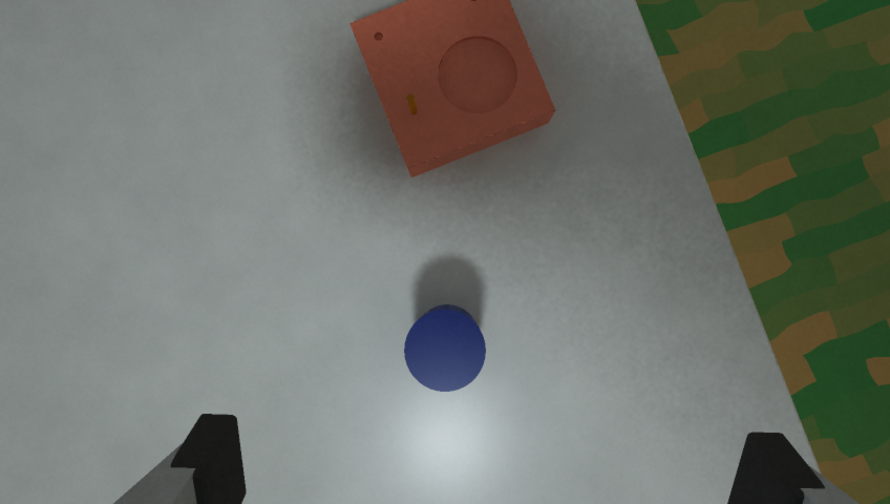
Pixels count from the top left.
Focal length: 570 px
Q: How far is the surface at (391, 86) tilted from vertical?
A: 90°.
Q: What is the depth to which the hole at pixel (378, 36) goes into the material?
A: 0.4cm.
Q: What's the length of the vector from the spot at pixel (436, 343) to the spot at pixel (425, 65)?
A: 16.2cm.
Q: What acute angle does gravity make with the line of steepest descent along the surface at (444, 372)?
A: 90°.
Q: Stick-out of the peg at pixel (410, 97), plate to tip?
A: 2.4cm.
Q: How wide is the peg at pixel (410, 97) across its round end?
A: 0.4cm.
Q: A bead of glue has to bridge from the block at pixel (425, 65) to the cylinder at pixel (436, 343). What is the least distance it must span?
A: 8.1cm.
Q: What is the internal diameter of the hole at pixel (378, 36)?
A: 0.5cm.
